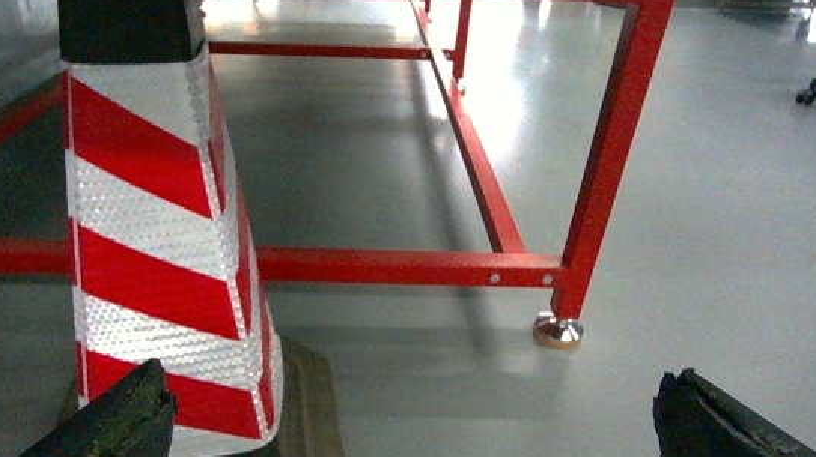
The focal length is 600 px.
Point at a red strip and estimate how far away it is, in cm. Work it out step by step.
Pixel: (116, 142)
Edge pixels: (69, 113), (205, 189)
Span in pixels = sqrt((205 - 69)^2 + (189 - 113)^2) = 156 px
Real span ≈ 12.3 cm
Depth = focal length * real span / span in pixels = 600 * 12.3 / 156 = 47.3 cm
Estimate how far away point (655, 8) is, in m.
0.701
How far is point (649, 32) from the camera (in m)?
0.715
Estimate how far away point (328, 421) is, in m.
0.791
